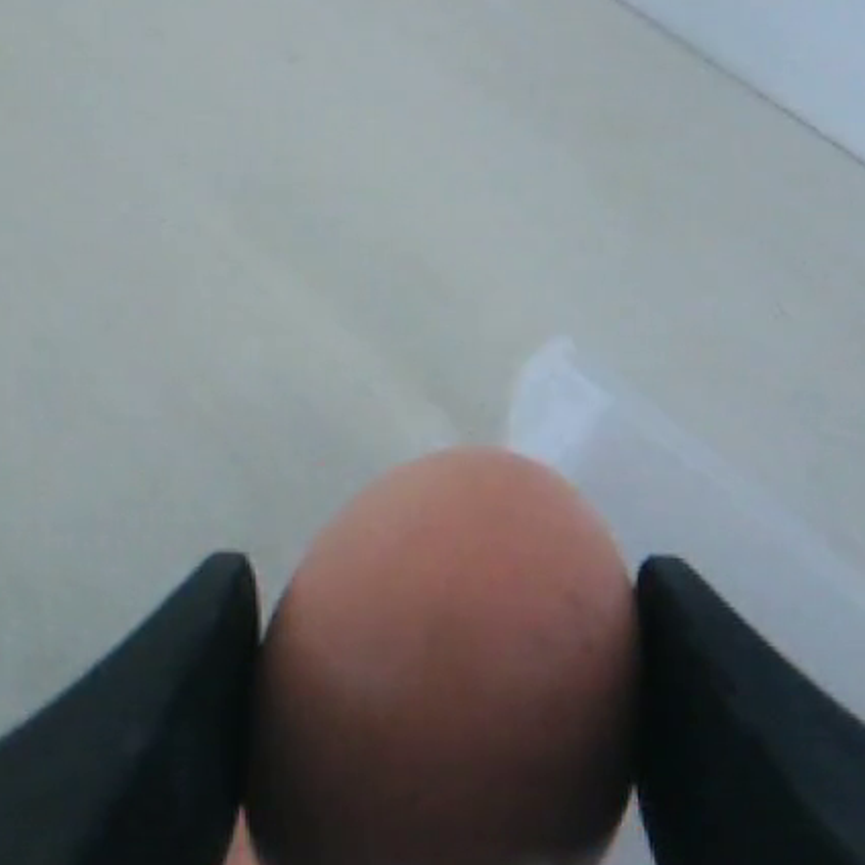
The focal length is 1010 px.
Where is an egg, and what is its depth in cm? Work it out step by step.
Position in the image: (448, 671)
Endpoints: (258, 670), (636, 670)
Size in pixels = 636 - 258 = 378 px
True size ≈ 3.9 cm
Depth = focal length · true size / size in pixels = 1010 · 3.9 / 378 = 10.4 cm
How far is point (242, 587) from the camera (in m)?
0.108
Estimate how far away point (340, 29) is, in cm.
48.6
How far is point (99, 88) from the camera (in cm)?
45.3
